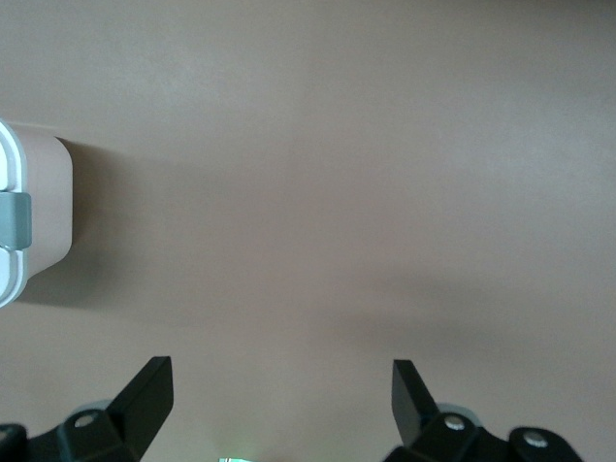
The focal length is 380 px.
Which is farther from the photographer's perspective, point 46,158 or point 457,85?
point 457,85

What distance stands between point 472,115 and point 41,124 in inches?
24.56

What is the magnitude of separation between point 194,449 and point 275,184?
18.60 inches

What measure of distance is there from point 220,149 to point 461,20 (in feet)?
1.258

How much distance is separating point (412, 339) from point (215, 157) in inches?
16.41

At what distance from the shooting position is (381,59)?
1.725ft

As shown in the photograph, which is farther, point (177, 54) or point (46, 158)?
point (177, 54)

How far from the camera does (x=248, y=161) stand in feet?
1.807

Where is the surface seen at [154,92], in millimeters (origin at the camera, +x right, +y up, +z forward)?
(-218, 197, 533)

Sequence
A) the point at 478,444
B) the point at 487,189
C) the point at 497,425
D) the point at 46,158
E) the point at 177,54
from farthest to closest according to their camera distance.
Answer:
the point at 497,425 → the point at 487,189 → the point at 177,54 → the point at 46,158 → the point at 478,444

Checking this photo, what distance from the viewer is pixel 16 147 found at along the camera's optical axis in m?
0.411

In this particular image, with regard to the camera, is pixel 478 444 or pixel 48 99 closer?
pixel 478 444

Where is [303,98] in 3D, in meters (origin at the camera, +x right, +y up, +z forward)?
(-0.007, 0.189, 0.535)

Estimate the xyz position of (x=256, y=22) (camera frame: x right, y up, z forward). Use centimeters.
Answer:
(-7.1, 28.8, 51.7)

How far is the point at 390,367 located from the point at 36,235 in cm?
53.6

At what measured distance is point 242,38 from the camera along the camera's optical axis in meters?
0.520

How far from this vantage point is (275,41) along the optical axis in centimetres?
52.1

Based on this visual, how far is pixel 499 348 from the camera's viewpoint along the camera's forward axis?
23.83 inches

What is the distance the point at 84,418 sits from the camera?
0.359 feet

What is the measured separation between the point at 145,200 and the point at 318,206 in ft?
0.846

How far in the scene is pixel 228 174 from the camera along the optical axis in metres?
0.554

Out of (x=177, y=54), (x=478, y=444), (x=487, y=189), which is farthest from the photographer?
(x=487, y=189)

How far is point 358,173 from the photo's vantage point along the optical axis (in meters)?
0.554
